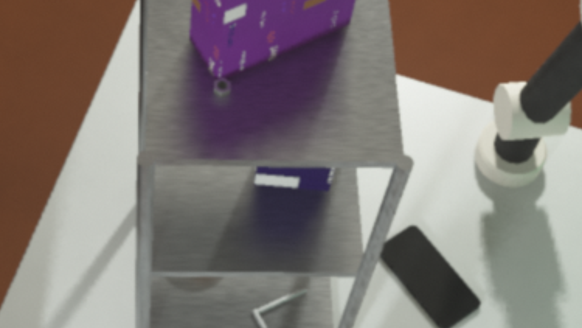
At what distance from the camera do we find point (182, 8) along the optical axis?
135.2cm

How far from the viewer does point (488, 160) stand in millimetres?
1880

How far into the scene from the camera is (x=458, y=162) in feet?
6.277

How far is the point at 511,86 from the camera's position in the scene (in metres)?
1.787

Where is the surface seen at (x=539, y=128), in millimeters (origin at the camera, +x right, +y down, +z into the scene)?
(343, -49, 1783)

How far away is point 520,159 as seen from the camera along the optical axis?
1870mm

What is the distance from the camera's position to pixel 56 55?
9.259 feet

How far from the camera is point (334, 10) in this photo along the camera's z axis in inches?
51.94

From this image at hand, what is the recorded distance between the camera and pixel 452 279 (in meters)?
1.806

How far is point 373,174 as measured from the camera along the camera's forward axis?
6.191 feet

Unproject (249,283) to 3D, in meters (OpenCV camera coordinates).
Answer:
(-0.057, 0.162, 1.766)

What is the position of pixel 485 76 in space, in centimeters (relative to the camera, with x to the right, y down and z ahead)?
(43.9, -19.7, 291.6)
